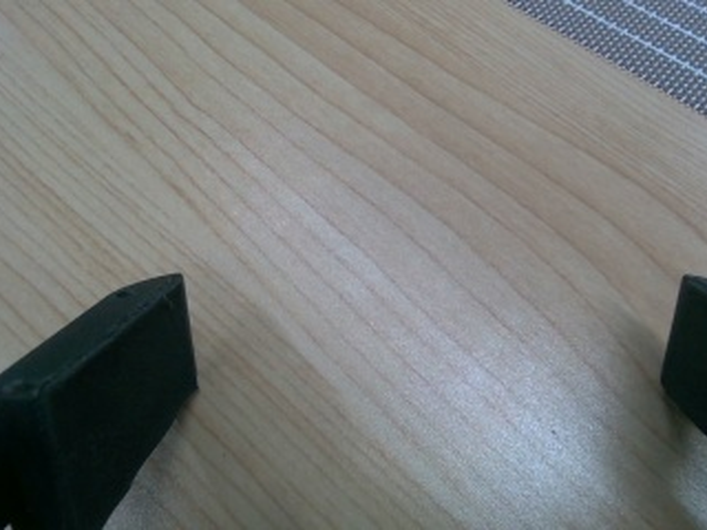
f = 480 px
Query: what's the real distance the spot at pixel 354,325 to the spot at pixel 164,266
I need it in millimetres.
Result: approx 45 millimeters
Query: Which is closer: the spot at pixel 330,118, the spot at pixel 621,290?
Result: That's the spot at pixel 621,290.
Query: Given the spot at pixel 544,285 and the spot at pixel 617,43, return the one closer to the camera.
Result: That would be the spot at pixel 544,285.
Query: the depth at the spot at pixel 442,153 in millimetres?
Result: 120 millimeters or so.
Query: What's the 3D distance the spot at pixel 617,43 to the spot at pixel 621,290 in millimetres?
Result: That's roughly 79 millimeters.
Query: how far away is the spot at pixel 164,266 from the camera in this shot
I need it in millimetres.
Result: About 110 millimeters.
